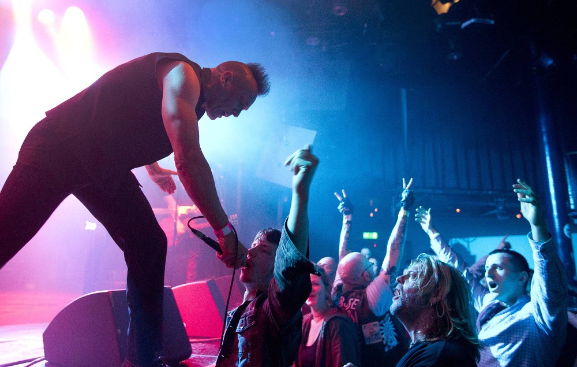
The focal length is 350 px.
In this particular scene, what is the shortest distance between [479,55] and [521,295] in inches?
261

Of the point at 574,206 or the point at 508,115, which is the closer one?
the point at 574,206

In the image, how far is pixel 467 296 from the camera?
5.72 ft

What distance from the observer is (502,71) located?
8336 millimetres

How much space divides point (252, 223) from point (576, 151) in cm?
812

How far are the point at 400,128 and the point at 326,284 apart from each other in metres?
7.58

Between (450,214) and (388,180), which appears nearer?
(388,180)

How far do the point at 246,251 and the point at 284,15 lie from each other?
557 cm

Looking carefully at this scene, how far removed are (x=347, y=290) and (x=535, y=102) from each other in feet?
20.7

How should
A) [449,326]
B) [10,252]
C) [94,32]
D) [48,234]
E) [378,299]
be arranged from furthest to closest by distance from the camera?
[48,234] > [94,32] > [378,299] > [449,326] > [10,252]

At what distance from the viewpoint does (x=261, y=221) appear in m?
7.97

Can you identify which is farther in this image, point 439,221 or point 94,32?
point 439,221

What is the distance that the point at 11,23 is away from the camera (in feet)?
17.4

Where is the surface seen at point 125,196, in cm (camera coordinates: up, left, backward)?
(-6, 76, -162)

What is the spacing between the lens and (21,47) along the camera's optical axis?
20.6 ft

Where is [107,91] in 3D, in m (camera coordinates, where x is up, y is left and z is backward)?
(0.40, 0.79, -1.52)

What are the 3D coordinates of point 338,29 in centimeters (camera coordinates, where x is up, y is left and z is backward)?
(276, -90, -623)

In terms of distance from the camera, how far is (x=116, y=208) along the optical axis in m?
1.62

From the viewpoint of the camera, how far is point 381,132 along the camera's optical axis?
9.48m

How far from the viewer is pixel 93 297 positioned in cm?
197

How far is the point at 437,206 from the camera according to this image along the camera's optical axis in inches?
415

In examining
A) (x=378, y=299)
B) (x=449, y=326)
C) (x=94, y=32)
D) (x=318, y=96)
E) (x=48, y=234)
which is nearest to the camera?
(x=449, y=326)

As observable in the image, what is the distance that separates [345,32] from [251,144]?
3078 millimetres
